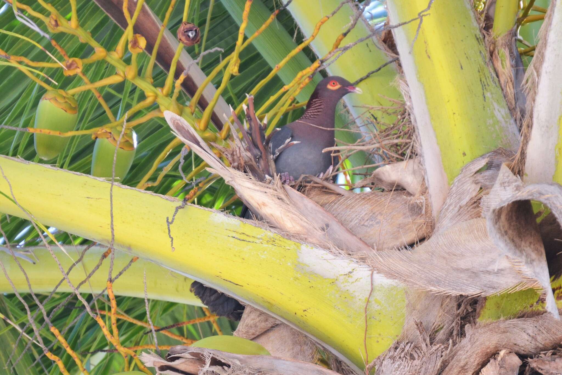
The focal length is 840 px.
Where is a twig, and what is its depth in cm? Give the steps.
Pixel: (148, 316)
Edges: (145, 268), (158, 355)
Size in pixels = √((158 - 145)² + (355 - 268)²) = 88 px
Actual size ≈ 10.8 cm
Distance = focal length · actual size / size in pixels = 840 · 10.8 / 88 = 103.1 cm
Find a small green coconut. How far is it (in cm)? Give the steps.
Pixel: (231, 345)
Edges: (191, 344), (268, 352)
Size in pixels = √((268 - 191)² + (352 - 344)²) = 77 px
Actual size ≈ 9.3 cm
Distance = focal length · actual size / size in pixels = 840 · 9.3 / 77 = 101.5 cm
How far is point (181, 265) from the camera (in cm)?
109.3
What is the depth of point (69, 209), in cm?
110.4
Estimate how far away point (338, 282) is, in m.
1.04
